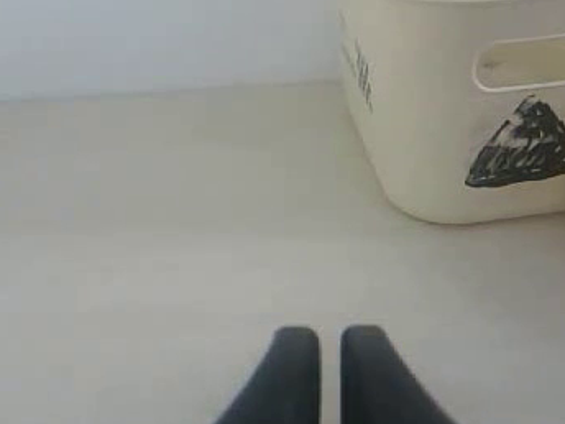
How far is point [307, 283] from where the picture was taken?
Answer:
Close to 453 millimeters.
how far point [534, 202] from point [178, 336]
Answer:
The distance is about 225 millimeters.
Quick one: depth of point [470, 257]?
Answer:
Estimated at 461 millimeters.
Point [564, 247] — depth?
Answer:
Estimated at 461 millimeters.
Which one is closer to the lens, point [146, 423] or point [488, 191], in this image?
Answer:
Going with point [146, 423].
